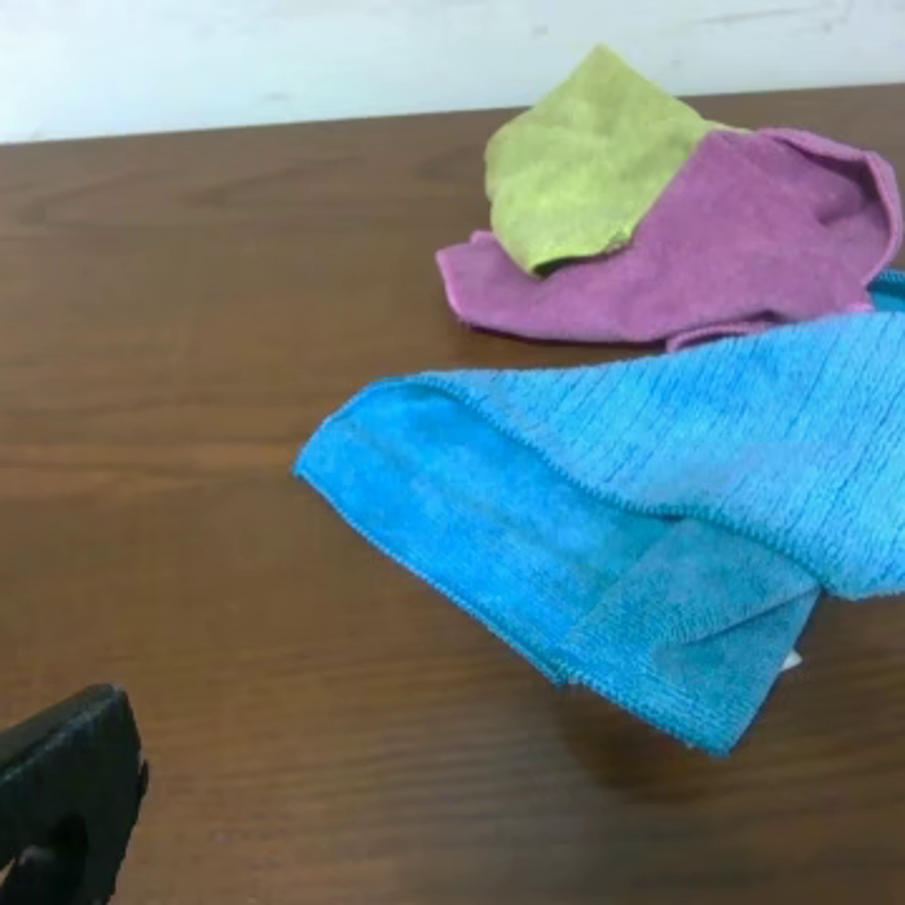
(1) Vertically, in the tool's frame, how far is it from the tool tip's line to the purple cloth at pixel (x=760, y=250)?
Solution: Up 0.006 metres.
(2) find the forward offset of the purple cloth at pixel (x=760, y=250) from the fingertips along the gripper's axis
Solution: 0.270 metres.
(3) Could you tell me how far to the left or right the purple cloth at pixel (x=760, y=250) is from the fingers?
Solution: Right 0.097 metres.
